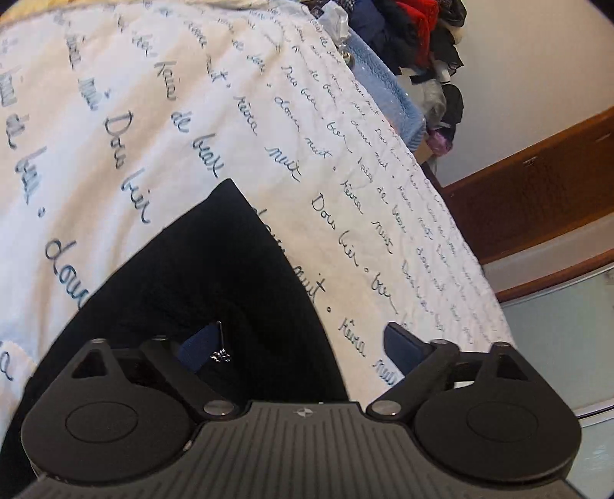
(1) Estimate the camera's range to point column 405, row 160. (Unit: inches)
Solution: 19.6 inches
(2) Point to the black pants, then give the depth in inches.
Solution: column 215, row 276, 6.9 inches
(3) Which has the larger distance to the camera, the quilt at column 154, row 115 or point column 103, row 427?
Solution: The quilt at column 154, row 115
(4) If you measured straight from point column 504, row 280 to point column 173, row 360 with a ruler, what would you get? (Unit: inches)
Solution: 113.4 inches
